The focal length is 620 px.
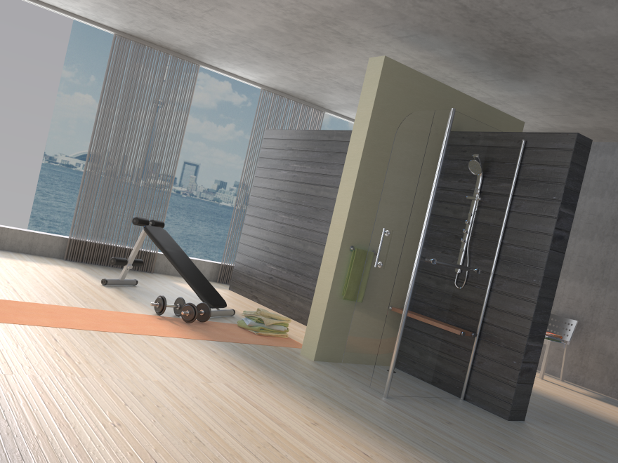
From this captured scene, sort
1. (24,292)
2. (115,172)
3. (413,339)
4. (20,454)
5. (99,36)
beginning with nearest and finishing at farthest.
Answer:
(20,454) → (413,339) → (24,292) → (115,172) → (99,36)

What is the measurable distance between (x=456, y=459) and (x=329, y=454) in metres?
0.81

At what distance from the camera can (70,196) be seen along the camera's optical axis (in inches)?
1430

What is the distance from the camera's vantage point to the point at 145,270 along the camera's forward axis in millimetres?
7960

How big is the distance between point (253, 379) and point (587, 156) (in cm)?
289

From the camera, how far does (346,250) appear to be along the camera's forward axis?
5035 millimetres

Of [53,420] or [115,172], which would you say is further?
[115,172]

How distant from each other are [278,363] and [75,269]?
3.28 metres

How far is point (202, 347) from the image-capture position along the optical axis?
460cm

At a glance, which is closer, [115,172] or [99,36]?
[115,172]

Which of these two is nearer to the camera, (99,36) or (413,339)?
(413,339)

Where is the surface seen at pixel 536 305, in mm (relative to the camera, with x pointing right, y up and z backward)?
(1644, -536, -4466)

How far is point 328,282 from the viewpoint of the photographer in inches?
198

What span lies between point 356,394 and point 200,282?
2.41 metres

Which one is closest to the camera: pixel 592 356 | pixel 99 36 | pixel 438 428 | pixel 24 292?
pixel 438 428

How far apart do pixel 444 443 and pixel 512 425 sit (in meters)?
1.03

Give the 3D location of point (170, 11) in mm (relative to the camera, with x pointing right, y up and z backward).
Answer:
(-1337, 2122, -6077)

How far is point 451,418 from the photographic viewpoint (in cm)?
418

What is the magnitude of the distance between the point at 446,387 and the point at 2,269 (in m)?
4.21

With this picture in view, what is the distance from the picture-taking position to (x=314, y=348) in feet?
16.5

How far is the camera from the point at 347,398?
13.5 ft

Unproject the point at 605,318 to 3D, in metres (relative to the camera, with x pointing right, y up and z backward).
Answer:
(3.25, -0.95, -6.75)

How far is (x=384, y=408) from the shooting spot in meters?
4.05
